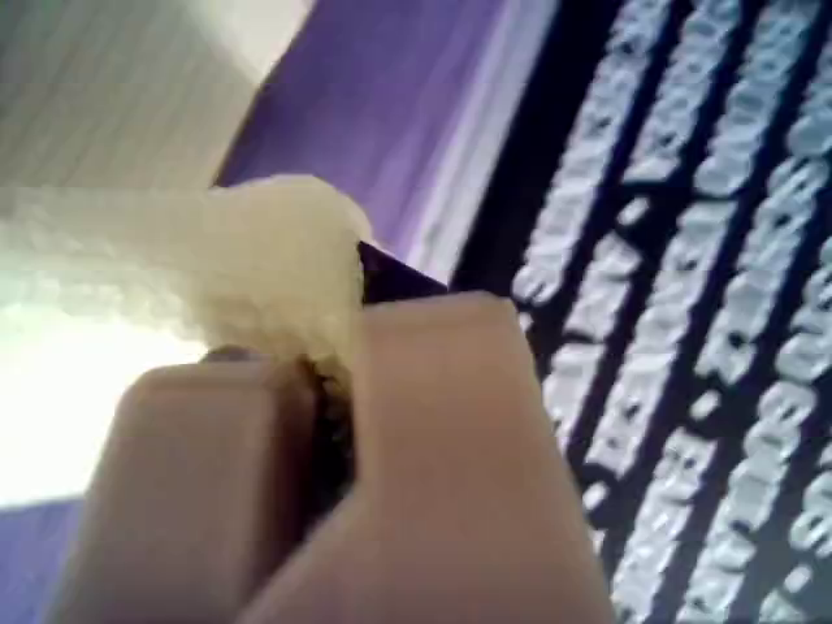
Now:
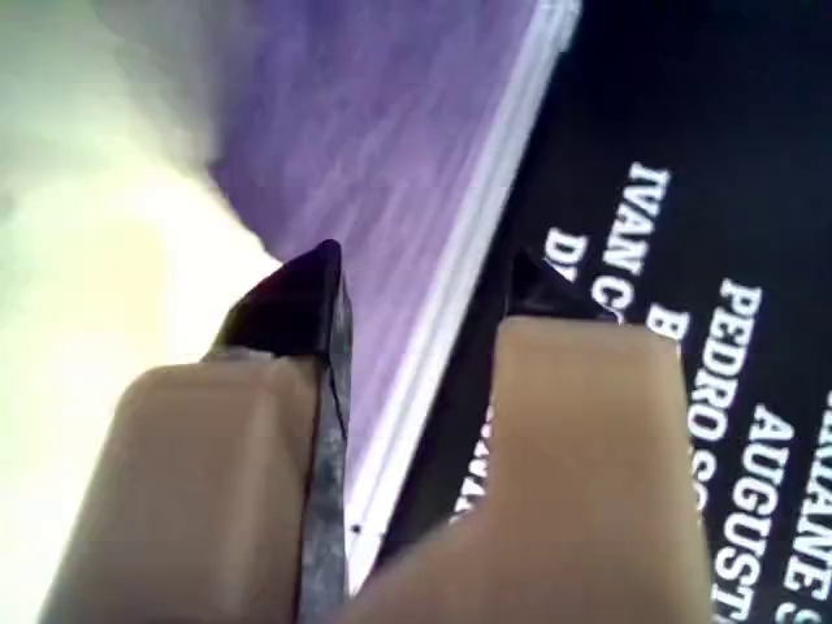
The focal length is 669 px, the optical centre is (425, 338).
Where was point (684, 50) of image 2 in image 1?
out of view
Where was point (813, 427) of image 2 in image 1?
out of view
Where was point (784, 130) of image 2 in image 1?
out of view
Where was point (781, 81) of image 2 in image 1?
out of view
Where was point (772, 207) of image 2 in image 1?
out of view
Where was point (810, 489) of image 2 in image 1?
out of view
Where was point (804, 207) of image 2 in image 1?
out of view
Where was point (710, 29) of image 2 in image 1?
out of view
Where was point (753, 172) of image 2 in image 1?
out of view
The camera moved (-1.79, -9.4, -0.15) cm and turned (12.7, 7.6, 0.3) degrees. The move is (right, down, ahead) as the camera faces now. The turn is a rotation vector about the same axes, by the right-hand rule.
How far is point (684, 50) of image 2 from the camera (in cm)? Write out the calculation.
Match in image 1: out of view, so can't triangulate
Estimated depth ≈ 53.4 cm
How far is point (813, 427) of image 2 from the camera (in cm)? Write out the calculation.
Match in image 1: out of view, so can't triangulate
Estimated depth ≈ 47.0 cm
